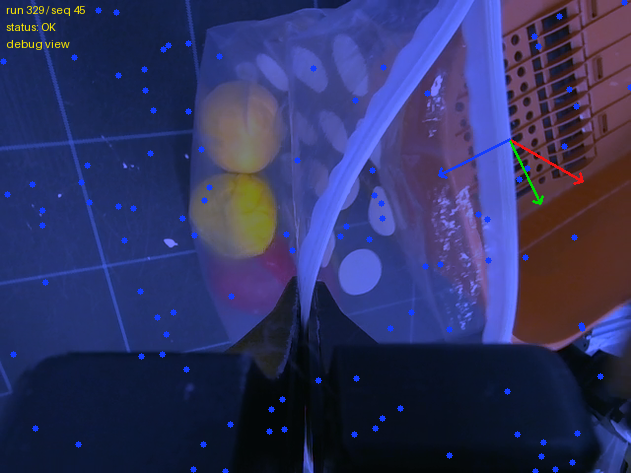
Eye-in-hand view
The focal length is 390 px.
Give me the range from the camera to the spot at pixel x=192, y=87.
Approx. 12.5 inches
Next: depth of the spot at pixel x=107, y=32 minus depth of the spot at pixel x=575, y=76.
Approx. -4.4 inches
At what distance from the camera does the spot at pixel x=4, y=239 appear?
Approx. 12.2 inches
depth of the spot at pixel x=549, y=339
Approx. 12.0 inches
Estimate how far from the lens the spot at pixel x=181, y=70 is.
Approx. 12.2 inches
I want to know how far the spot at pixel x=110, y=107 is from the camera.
Approx. 11.9 inches
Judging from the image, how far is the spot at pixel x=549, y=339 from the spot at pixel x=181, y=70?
Approx. 14.4 inches
